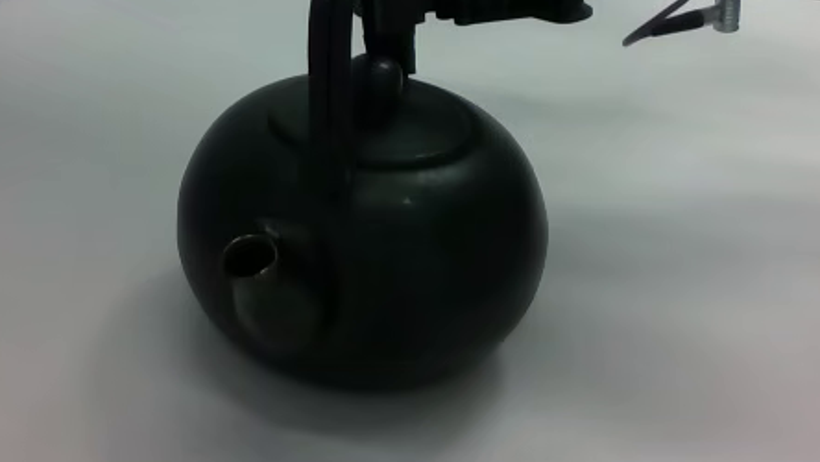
Reading the photo row by row from the bottom, which of the teapot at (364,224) or the spout would you reach first? -> the spout
Which way should the camera turn, left or right, for the spout to still be visible after whatever is at the centre of the current view has left the frame? -> left
Would the spout get closer to the centre if the camera's view shifted left? -> yes
